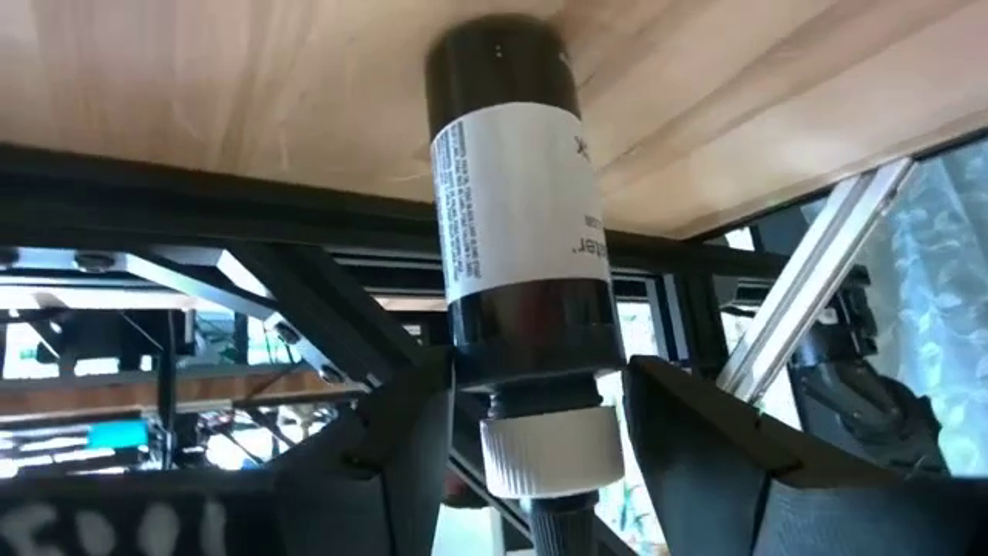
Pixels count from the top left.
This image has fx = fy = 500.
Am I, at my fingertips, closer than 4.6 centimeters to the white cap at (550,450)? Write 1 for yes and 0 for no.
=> 1
